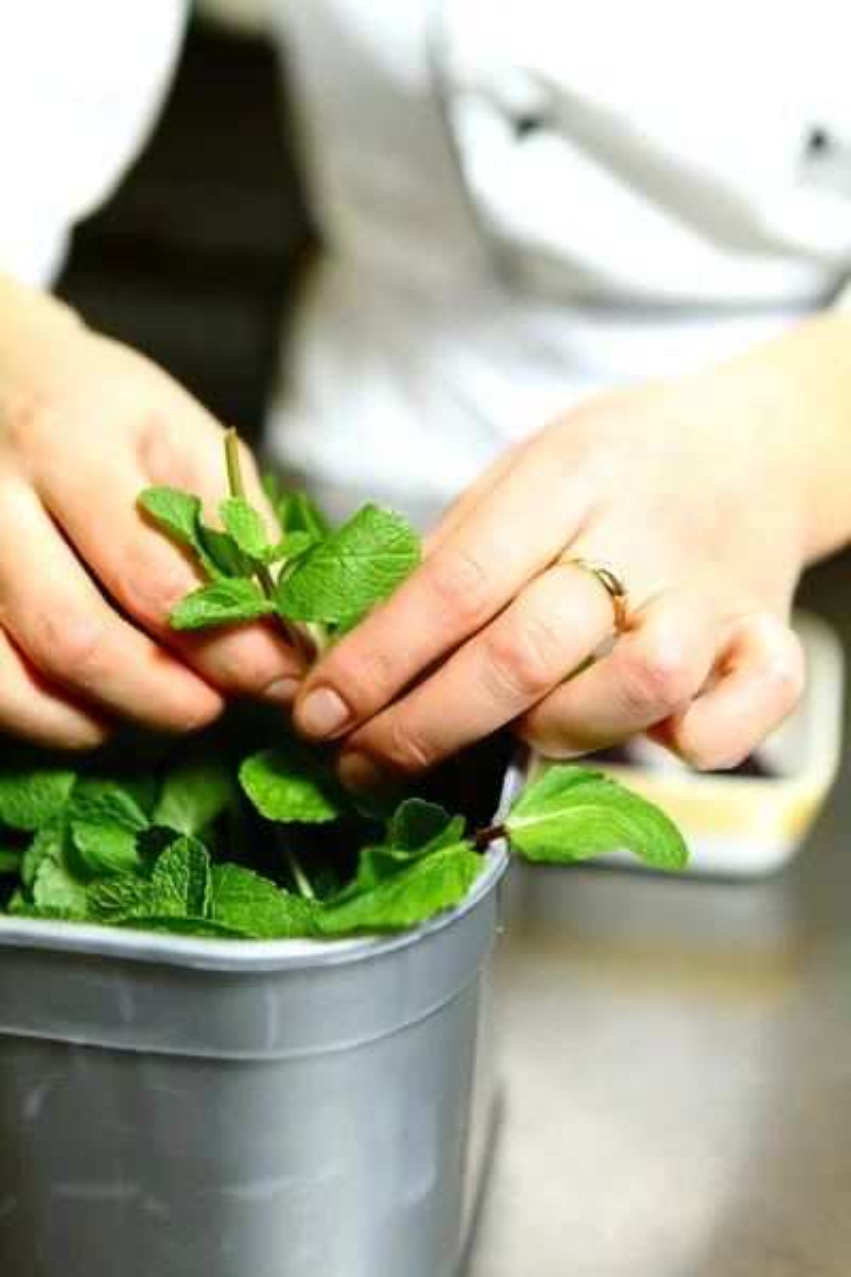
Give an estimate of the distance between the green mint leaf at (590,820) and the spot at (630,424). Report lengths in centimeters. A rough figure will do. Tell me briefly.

They're about 16 centimetres apart.

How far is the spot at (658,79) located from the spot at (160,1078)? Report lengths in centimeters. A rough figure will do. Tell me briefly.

Estimated: 44 centimetres.

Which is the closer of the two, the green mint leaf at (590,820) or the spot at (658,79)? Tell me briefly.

the green mint leaf at (590,820)

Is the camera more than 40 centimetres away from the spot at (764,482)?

Yep

